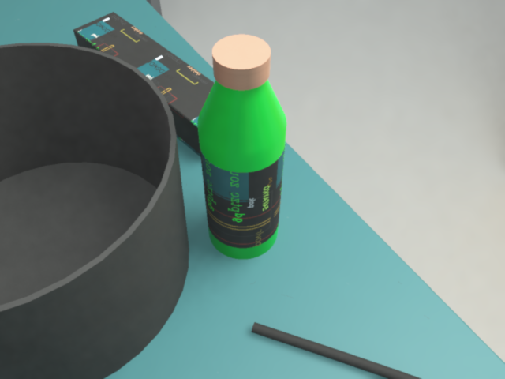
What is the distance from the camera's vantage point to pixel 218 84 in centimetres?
26.7

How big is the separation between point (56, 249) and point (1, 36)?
0.978 ft

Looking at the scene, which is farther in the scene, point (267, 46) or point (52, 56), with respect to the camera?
point (52, 56)

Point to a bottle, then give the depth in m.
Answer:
[242, 149], 0.276 m

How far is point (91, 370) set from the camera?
291 mm

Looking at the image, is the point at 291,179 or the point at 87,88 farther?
the point at 291,179

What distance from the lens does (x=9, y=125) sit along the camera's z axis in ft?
1.227

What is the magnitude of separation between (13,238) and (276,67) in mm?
1723

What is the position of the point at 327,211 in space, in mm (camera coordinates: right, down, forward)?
(58, 17, 391)

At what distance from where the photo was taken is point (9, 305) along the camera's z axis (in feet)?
0.699

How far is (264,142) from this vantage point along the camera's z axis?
0.278 metres

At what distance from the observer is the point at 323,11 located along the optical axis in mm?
2250

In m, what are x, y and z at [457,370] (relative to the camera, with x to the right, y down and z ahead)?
(0.127, 0.113, 0.312)

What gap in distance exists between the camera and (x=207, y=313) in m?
0.336

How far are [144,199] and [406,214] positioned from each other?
126.9cm

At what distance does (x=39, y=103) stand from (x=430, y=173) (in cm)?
147.0

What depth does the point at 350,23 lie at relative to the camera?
219.2cm

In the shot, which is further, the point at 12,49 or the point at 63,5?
the point at 63,5
